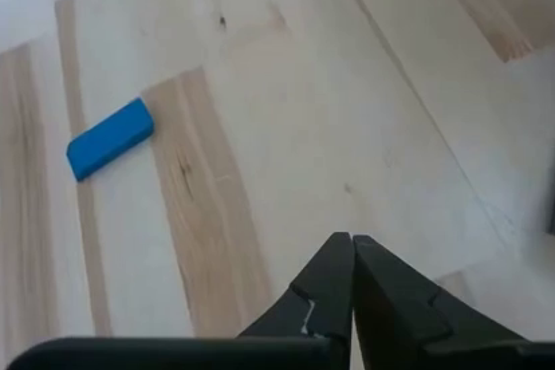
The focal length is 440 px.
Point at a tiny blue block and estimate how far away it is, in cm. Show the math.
Location: (125, 128)
Opposite edges: (70, 164), (150, 113)
Span in pixels = √((150 - 70)² + (164 - 113)²) = 95 px
True span ≈ 4.9 cm
Depth = focal length × true span / span in pixels = 440 × 4.9 / 95 = 22.7 cm
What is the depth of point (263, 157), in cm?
21.1
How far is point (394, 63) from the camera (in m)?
0.219
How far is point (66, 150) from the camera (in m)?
0.227
